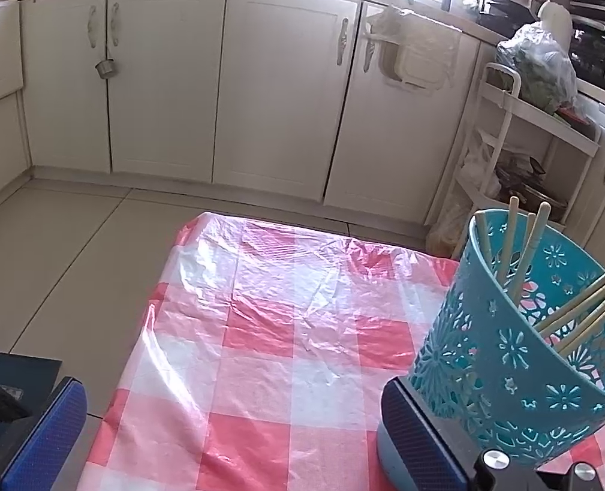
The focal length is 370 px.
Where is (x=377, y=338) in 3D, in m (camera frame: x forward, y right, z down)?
(0.307, 0.066, 0.078)

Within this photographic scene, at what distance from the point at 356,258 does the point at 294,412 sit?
196 millimetres

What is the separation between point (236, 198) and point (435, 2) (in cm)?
119.4

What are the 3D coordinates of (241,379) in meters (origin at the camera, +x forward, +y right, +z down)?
(0.244, -0.041, 0.094)

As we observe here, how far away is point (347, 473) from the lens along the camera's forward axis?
0.204m

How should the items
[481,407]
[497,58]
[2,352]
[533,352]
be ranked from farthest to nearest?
[497,58] > [2,352] > [481,407] > [533,352]

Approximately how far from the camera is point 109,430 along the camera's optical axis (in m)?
0.183

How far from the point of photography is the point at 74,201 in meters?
1.095

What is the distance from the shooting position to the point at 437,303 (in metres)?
0.363

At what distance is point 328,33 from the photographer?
0.909 m

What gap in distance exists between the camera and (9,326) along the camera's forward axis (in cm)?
65.1

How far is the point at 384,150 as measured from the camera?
1.099m

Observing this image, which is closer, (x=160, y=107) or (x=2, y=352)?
(x=2, y=352)

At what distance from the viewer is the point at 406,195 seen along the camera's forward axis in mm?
1184

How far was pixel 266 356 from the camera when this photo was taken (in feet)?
0.871

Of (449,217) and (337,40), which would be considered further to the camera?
(449,217)

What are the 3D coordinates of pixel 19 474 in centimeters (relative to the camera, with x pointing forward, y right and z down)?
(5.1, -6.0, 5.0)

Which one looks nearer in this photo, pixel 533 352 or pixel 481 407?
pixel 533 352

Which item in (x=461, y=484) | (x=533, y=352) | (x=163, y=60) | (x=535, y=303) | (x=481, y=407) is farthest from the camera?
(x=163, y=60)

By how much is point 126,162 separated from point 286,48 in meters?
0.658

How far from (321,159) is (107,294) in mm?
735

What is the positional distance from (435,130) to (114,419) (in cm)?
111.1

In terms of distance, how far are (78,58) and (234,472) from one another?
121.4 cm
